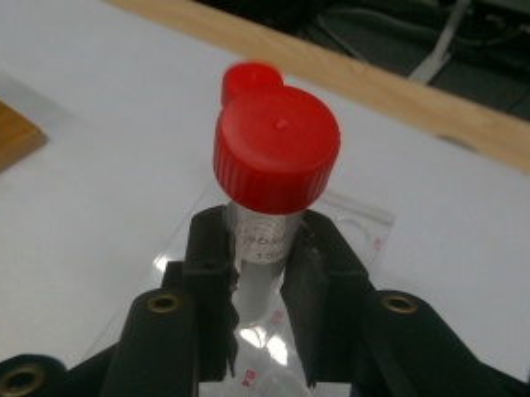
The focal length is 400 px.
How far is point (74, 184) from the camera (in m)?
0.274
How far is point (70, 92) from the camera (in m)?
0.339
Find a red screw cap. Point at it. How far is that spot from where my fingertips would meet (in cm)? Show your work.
Where the fingertips would meet: at (249, 243), depth ≈ 11.2 cm
Red screw cap: at (276, 142), depth ≈ 5.4 cm
Ahead = object depth - fingertip depth = 5.4 - 11.2 = -5.8 cm
Right of the fingertips ≈ -0.1 cm
Down from the fingertips ≈ -1.7 cm
Total distance = √(ahead² + right² + down²) = √((-5.8)² + (-0.1)² + (-1.7)²) = 6.0 cm
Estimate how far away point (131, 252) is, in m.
0.241
